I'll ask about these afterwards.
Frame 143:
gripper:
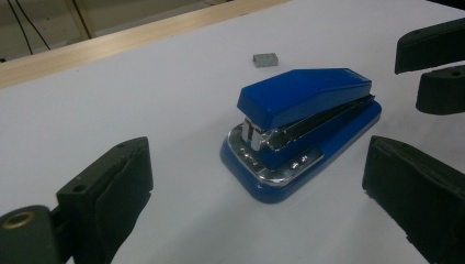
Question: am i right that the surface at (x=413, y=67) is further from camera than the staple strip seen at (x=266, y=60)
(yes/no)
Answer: No

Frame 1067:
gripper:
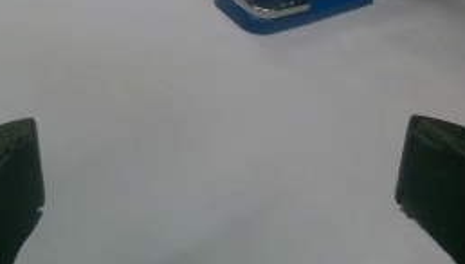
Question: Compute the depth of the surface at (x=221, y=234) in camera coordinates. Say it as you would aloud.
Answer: Sixteen centimetres

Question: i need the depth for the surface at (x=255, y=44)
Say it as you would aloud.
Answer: Twenty-six centimetres

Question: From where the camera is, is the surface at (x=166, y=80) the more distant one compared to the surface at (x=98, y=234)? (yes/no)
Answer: Yes

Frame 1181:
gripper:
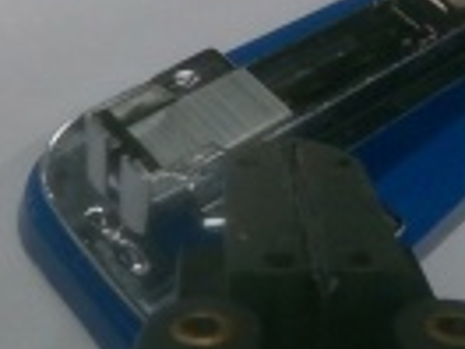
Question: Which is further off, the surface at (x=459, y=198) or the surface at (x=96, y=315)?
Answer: The surface at (x=459, y=198)

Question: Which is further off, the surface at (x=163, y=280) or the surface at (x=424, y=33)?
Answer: The surface at (x=424, y=33)

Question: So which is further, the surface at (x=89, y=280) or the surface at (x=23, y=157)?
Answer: The surface at (x=23, y=157)

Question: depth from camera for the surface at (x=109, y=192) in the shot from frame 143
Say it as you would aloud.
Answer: Six centimetres

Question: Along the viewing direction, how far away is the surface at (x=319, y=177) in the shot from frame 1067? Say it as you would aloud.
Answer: Twenty centimetres

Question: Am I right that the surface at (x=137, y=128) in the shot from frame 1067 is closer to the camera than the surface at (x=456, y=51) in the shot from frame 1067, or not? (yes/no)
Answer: Yes

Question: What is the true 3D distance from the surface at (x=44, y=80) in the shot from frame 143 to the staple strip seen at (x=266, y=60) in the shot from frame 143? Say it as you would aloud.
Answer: Twenty-one centimetres

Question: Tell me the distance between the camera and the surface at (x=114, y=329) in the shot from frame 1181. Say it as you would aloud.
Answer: Twelve centimetres

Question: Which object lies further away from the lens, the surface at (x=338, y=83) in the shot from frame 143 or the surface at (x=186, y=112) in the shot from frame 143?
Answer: The surface at (x=186, y=112) in the shot from frame 143

